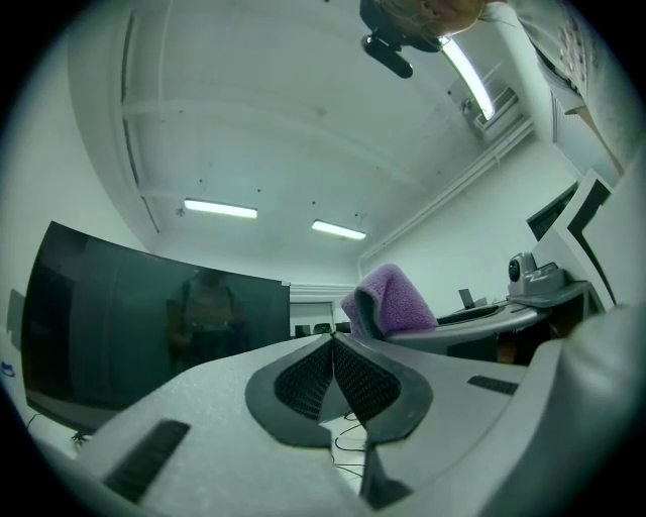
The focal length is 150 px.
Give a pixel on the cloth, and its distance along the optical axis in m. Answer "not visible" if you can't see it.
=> (392, 302), 0.11 m
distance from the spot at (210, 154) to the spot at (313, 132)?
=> 1.66 m
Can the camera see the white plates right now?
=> No
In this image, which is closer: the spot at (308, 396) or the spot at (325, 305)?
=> The spot at (308, 396)
